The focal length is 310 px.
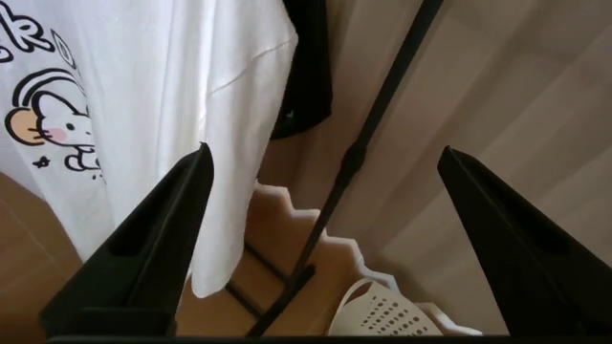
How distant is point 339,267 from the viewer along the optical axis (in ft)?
4.130

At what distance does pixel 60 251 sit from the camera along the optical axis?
98.6 cm

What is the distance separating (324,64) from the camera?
82.6cm

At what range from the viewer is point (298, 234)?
128.5 centimetres

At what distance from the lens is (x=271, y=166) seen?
4.552ft

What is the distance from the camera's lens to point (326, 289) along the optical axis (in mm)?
1185

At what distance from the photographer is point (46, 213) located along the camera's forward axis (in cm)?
104.2

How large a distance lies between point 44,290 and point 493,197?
1.226m

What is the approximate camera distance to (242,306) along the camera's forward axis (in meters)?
1.083

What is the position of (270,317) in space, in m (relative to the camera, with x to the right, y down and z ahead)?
(-0.122, 0.504, 1.060)

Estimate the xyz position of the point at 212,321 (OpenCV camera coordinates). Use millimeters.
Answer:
(-310, 501, 1021)

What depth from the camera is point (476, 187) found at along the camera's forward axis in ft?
0.380

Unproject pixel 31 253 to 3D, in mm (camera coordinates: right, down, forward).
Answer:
(-871, 259, 957)
